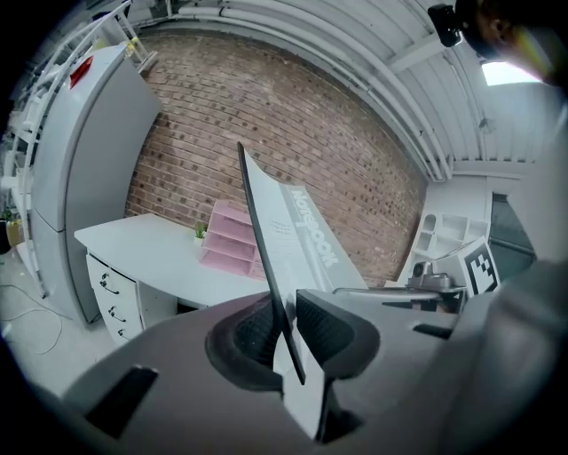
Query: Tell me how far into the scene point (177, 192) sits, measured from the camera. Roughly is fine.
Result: Depth: 29 inches.
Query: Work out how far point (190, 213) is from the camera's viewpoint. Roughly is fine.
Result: I'd estimate 31 inches.
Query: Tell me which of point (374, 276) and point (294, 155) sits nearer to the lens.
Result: Point (294, 155).
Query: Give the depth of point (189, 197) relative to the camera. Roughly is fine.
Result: I'd estimate 31 inches.
